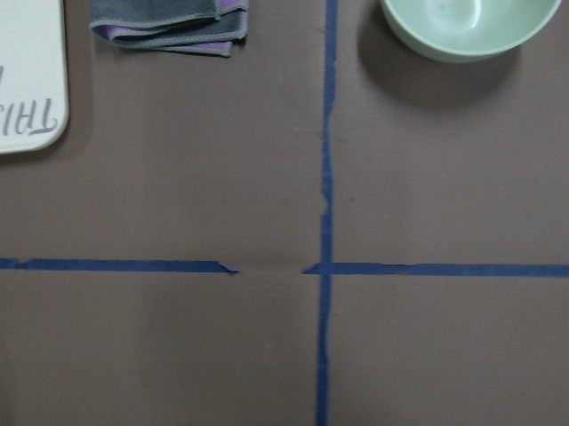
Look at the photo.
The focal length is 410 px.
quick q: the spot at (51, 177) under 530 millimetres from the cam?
Yes.
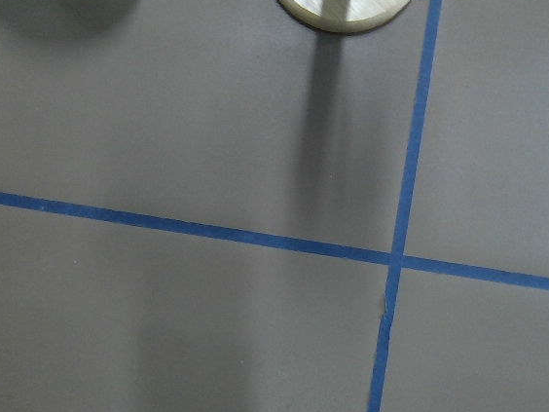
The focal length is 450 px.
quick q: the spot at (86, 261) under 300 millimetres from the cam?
No.
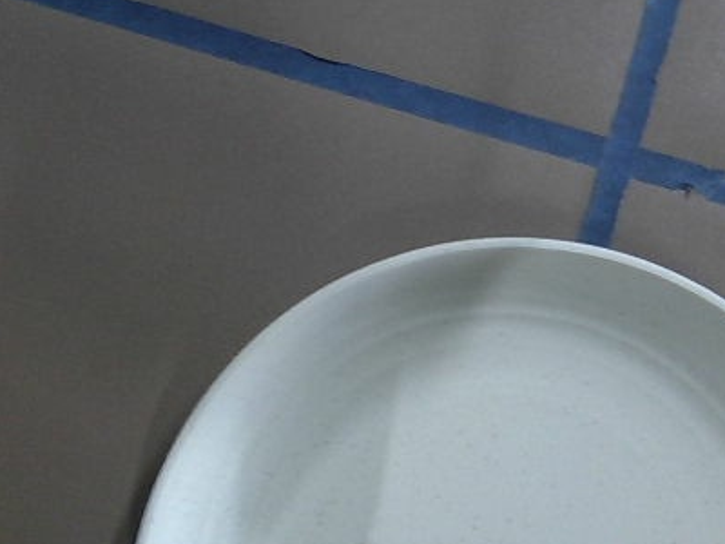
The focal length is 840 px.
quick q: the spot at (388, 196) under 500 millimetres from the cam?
Yes.
